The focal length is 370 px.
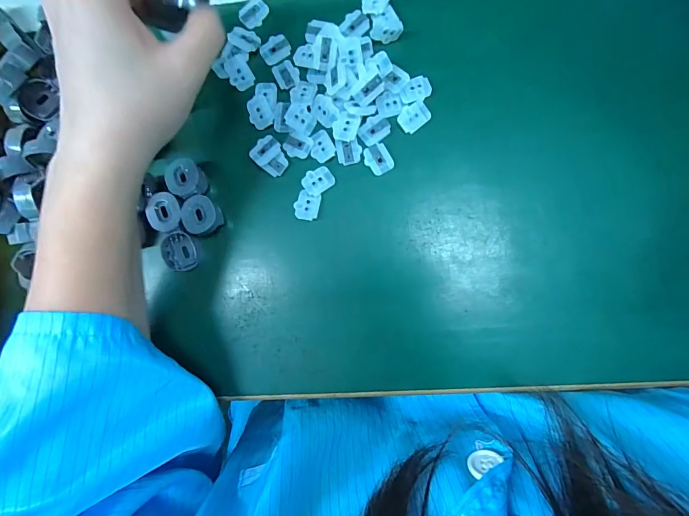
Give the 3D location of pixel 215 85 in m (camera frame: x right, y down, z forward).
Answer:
(-0.096, -0.128, 0.272)

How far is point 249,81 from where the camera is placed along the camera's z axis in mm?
274

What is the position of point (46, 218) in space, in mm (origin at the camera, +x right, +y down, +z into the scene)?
(-151, -20, 186)

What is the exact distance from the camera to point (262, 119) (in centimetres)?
26.9

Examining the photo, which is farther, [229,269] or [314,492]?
[229,269]

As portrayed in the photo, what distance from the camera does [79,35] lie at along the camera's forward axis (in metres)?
0.169

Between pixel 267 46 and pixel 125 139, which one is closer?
pixel 125 139

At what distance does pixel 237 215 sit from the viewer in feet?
0.897

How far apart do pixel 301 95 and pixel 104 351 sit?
20.5 cm

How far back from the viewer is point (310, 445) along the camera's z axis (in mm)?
223

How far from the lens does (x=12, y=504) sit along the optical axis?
0.180 meters

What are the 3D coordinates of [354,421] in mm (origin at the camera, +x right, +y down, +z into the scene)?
(7, 113, 253)

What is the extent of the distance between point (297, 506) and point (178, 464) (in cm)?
11.6

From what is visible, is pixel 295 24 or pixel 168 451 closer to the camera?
pixel 168 451

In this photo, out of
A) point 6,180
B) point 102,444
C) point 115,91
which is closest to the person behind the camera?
point 115,91

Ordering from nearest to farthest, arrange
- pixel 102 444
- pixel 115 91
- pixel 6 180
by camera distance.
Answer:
1. pixel 115 91
2. pixel 102 444
3. pixel 6 180

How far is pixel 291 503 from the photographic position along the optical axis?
0.631 ft

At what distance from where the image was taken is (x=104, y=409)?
0.644 feet

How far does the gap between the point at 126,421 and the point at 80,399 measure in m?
0.031

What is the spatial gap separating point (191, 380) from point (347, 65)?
23.6 cm

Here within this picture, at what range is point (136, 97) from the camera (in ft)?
0.595

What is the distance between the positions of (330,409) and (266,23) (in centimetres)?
29.0

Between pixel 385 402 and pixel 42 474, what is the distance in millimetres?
209
